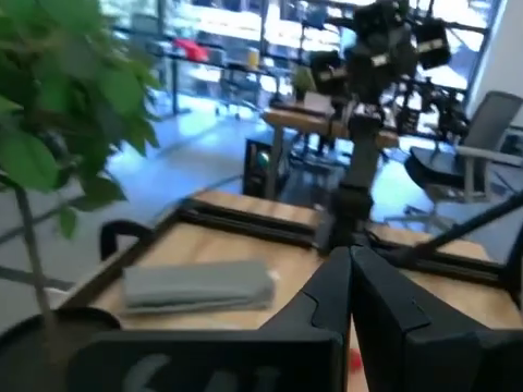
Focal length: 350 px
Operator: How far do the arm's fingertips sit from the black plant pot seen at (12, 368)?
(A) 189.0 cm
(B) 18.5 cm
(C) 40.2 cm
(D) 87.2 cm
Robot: C
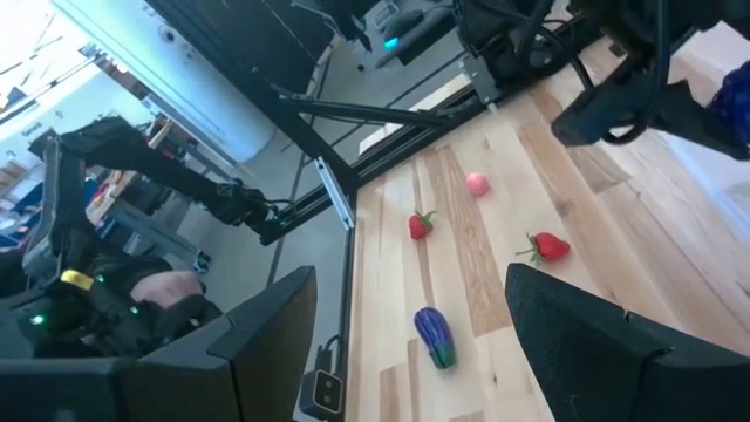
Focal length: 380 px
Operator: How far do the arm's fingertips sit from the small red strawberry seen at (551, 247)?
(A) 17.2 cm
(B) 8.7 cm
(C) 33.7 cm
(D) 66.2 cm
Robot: C
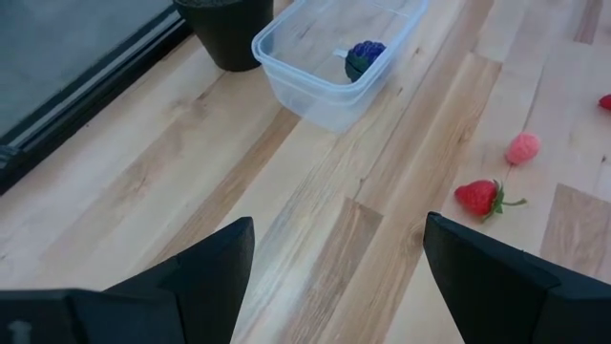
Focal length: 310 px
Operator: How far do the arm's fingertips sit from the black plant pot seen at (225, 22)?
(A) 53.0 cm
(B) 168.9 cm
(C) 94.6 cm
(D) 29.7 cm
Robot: D
